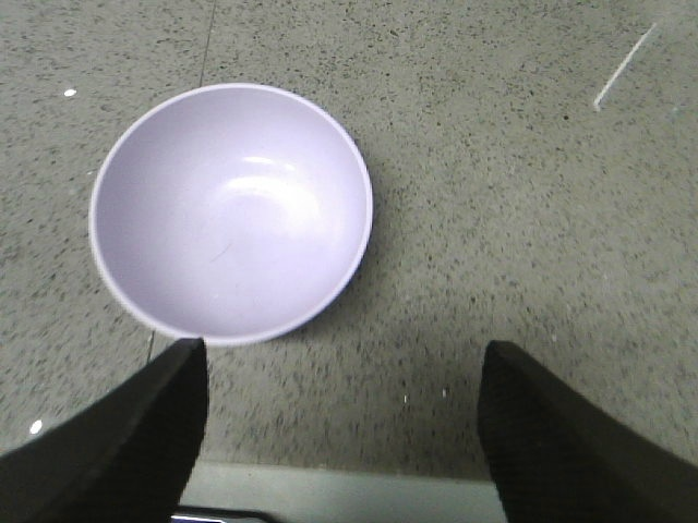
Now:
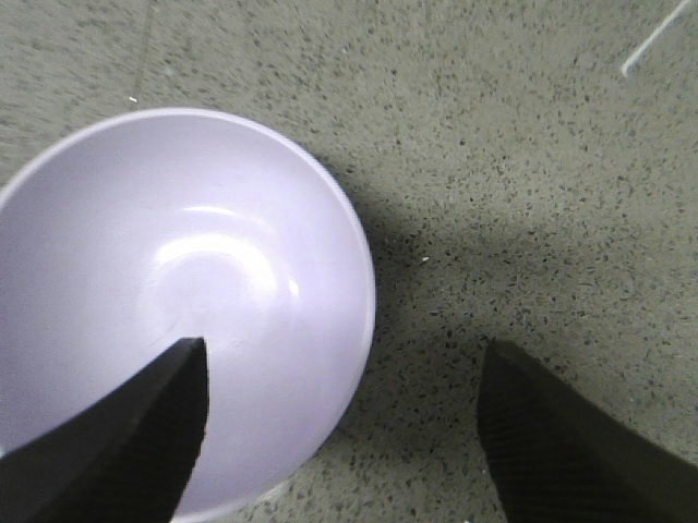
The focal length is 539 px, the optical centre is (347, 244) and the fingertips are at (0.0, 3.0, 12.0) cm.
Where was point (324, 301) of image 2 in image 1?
[336, 223]
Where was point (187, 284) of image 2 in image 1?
[241, 211]
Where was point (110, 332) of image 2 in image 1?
[185, 241]
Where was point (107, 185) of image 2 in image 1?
[186, 139]
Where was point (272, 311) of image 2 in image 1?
[299, 230]
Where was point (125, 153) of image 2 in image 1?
[202, 115]
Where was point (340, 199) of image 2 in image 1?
[355, 152]
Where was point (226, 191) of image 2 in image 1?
[271, 146]
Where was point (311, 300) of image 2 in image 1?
[327, 223]
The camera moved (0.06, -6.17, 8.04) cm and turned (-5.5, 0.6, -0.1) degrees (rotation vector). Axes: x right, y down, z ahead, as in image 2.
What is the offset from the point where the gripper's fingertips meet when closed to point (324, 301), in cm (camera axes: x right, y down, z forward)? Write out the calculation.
In image 1: (336, 223)
Lens distortion: small
Corrected for the turn = (336, 223) rotated by (5.5, -0.6, 0.1) degrees = (330, 171)
Shift in y = 171 - 301 = -130 px
Pixels from centre = 171 - 244 = -73 px
Depth = (focal length * move down - pixels from centre * move ahead) / shift = (539 * (-6.17) - (-73) * 8.04) / (-130) = (-3325.63 - (-586.92)) / (-130) = -2738.71 / (-130) = 21.1 cm
Right of the camera = (x - centre x) * depth / focal length = (324 - 347) * 21.1 / 539 = -0.9 cm
Down from the camera = (y - centre y) * depth / focal length = (301 - 244) * 21.1 / 539 = 2.2 cm
From the fingertips = (right, down, depth) - fingertips = (-0.9, 2.2, 21.1) - (0.0, 3.0, 12.0) = (-0.9, -0.8, 9.1) cm
Between the fingers? no
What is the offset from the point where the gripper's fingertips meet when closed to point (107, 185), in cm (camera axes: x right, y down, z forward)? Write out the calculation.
In image 1: (186, 139)
Lens distortion: small
Corrected for the turn = (186, 139) rotated by (5.5, -0.6, 0.1) degrees = (176, 83)
Shift in y = 83 - 185 = -102 px
Pixels from centre = 83 - 244 = -161 px
Depth = (focal length * move down - pixels from centre * move ahead) / shift = (539 * (-6.17) - (-161) * 8.04) / (-102) = (-3325.63 - (-1294.44)) / (-102) = -2031.19 / (-102) = 19.9 cm
Right of the camera = (x - centre x) * depth / focal length = (107 - 347) * 19.9 / 539 = -8.9 cm
Down from the camera = (y - centre y) * depth / focal length = (185 - 244) * 19.9 / 539 = -2.2 cm
From the fingertips = (right, down, depth) - fingertips = (-8.9, -2.2, 19.9) - (0.0, 3.0, 12.0) = (-8.9, -5.2, 7.9) cm
Between the fingers? no
